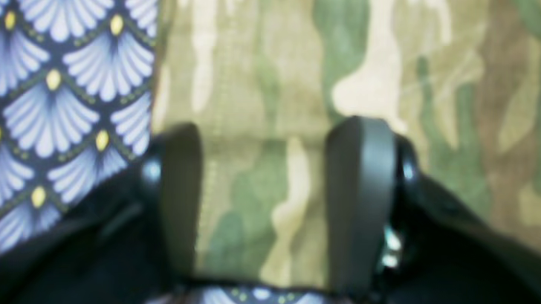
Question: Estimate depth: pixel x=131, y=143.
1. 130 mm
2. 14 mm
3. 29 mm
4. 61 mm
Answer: 1. 130 mm

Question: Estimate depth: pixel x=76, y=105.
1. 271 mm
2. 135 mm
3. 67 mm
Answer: 2. 135 mm

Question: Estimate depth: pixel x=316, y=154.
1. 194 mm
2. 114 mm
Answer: 2. 114 mm

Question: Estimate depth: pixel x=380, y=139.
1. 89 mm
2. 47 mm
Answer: 1. 89 mm

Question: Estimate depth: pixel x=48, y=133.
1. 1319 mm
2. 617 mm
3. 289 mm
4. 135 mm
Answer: 4. 135 mm

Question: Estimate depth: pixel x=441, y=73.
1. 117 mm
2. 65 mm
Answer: 1. 117 mm

